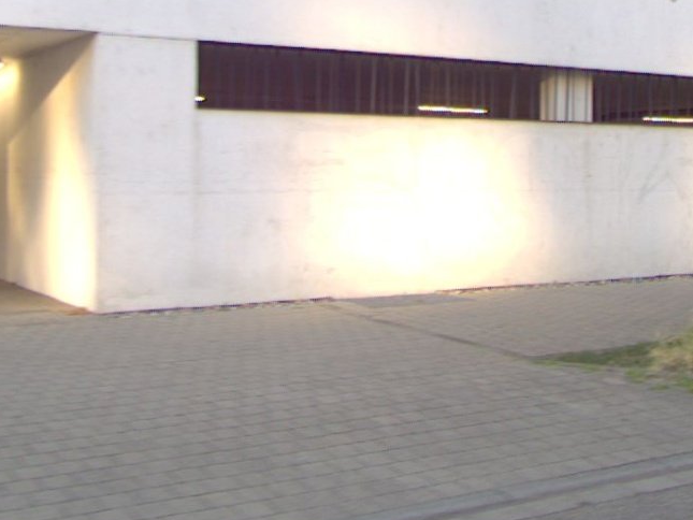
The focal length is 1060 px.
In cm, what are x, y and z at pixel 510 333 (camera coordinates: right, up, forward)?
(120, -51, 790)

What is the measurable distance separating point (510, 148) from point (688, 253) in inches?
120

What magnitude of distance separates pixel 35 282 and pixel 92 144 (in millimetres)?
2037

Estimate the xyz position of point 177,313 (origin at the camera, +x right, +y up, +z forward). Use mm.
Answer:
(-1429, -427, 8969)

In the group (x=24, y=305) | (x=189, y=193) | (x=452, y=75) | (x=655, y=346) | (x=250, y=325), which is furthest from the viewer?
(x=452, y=75)

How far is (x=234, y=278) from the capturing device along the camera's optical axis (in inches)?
382

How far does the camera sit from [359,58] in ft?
39.2

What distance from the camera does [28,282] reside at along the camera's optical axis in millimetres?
10312

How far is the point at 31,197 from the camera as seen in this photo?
10.4 m

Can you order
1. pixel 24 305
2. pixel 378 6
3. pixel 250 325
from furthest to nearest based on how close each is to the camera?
pixel 378 6 → pixel 24 305 → pixel 250 325

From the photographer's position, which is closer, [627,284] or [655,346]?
[655,346]

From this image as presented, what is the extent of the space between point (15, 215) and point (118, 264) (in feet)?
7.93

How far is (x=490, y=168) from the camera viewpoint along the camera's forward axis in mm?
11249

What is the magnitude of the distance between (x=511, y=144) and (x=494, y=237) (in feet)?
3.23

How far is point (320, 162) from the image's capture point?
10131 millimetres

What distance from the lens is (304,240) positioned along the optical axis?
397 inches

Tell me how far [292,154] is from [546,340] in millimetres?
3273

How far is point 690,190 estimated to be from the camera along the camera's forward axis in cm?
1298

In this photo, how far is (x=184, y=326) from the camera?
28.8ft

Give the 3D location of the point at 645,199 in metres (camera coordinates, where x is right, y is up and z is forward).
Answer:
(3.51, 0.71, 12.58)

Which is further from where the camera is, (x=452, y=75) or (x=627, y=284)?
(x=452, y=75)

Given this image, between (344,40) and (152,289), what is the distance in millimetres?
2984

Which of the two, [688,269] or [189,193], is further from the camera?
[688,269]
